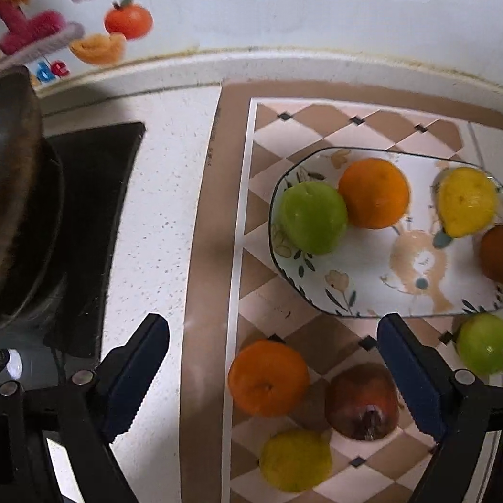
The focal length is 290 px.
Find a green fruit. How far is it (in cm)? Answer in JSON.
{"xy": [313, 210], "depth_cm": 21.6}
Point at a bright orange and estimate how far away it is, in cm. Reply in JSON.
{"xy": [374, 189], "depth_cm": 22.3}
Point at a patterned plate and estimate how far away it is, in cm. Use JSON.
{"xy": [408, 269], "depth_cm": 25.0}
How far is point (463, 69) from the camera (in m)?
0.278
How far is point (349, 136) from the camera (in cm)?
30.4
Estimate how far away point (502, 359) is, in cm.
18.0
